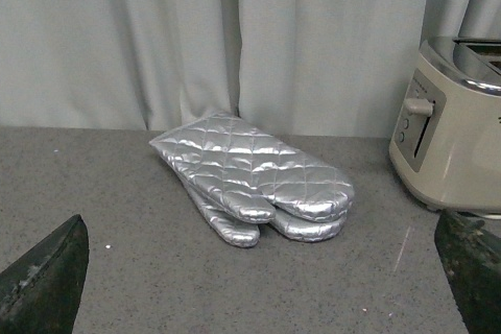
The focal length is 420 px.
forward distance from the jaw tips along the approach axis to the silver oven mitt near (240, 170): 0.380 m.
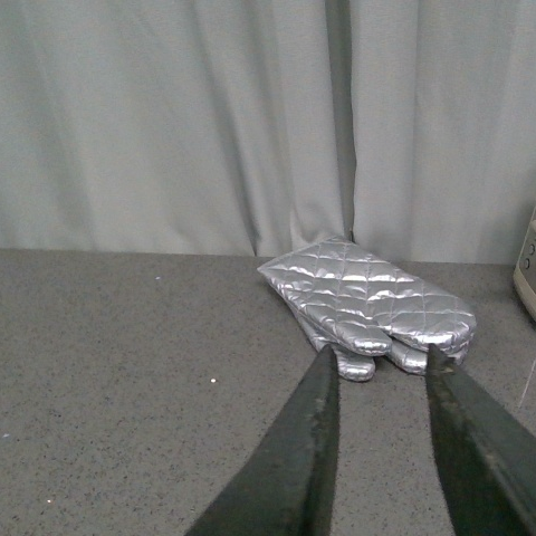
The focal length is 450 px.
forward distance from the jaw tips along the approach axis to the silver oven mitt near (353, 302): 0.373 m.
